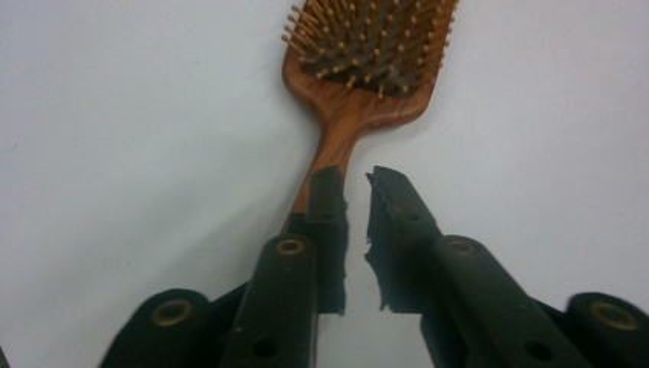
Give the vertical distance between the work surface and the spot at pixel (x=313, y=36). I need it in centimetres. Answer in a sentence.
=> Measured up from the work surface, the spot at pixel (x=313, y=36) is at 2.3 centimetres.
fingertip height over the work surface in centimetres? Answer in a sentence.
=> The tool tip's height over the work surface is 6.1 centimetres.
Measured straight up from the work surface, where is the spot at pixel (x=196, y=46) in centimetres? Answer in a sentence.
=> The spot at pixel (x=196, y=46) is 0.0 centimetres above the work surface.
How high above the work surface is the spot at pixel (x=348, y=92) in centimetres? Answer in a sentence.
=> Measured up from the work surface, the spot at pixel (x=348, y=92) is at 1.8 centimetres.
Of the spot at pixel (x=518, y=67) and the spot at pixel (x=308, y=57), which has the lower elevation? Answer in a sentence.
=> Of the spot at pixel (x=518, y=67) and the spot at pixel (x=308, y=57), the spot at pixel (x=518, y=67) is lower.
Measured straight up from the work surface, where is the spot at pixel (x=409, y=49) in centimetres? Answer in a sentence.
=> Measured up from the work surface, the spot at pixel (x=409, y=49) is at 2.6 centimetres.
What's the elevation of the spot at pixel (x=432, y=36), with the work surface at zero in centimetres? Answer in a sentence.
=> Relative to the work surface, the height of the spot at pixel (x=432, y=36) is 2.8 centimetres.
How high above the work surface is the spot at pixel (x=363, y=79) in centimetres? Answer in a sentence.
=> Measured up from the work surface, the spot at pixel (x=363, y=79) is at 2.3 centimetres.
